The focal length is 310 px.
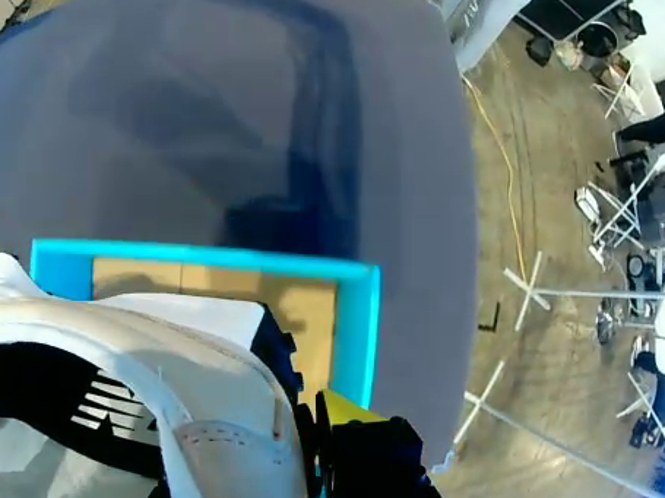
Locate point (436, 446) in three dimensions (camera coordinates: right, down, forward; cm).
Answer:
(19.1, 33.2, 43.3)

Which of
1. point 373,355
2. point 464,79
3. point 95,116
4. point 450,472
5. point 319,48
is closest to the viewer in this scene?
point 373,355

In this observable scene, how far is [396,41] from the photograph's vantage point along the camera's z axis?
50.2 centimetres

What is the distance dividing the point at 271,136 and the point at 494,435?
186.2 cm

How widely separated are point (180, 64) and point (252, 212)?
29.9 centimetres

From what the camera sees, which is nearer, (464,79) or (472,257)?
(472,257)

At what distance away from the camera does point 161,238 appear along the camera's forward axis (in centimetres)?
37.7

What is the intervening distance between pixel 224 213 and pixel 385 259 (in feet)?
0.766

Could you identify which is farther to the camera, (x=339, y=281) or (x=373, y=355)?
(x=339, y=281)

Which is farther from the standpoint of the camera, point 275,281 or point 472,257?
point 472,257

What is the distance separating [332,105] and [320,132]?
54mm

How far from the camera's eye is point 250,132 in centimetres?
41.9

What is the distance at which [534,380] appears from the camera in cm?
144.6

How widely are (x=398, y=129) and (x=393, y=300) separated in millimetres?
271

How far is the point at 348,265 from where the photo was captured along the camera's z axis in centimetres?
28.2

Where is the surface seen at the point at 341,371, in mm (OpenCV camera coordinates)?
(13, 149, 358)

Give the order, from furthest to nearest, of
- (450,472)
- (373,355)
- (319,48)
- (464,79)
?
(464,79)
(450,472)
(319,48)
(373,355)

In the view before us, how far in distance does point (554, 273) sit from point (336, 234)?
5.683 feet

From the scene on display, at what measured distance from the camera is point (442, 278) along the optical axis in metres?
0.458

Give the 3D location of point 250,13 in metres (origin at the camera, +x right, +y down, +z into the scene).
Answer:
(-0.135, -0.450, 0.444)

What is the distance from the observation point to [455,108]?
1.665ft

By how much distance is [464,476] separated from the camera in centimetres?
131.3

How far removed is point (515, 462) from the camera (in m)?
1.403
